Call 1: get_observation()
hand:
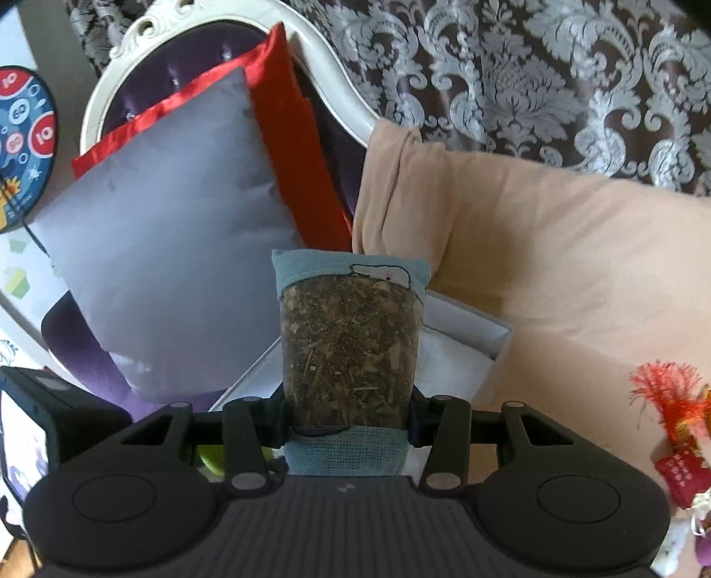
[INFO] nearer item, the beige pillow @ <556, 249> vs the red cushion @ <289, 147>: The beige pillow
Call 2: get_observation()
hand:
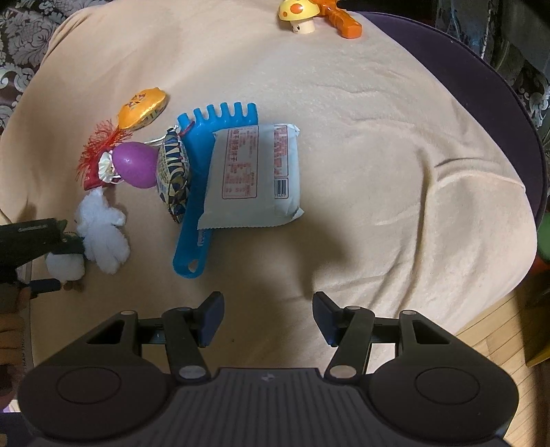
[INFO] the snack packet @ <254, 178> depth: 20.6 cm
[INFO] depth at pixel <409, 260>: 16.3 cm
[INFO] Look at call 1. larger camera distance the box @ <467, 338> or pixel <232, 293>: Pixel <232, 293>
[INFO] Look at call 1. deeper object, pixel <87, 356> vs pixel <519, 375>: Pixel <87, 356>
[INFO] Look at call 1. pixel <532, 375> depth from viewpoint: 34.5 cm
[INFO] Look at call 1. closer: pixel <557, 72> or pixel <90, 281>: Pixel <557, 72>
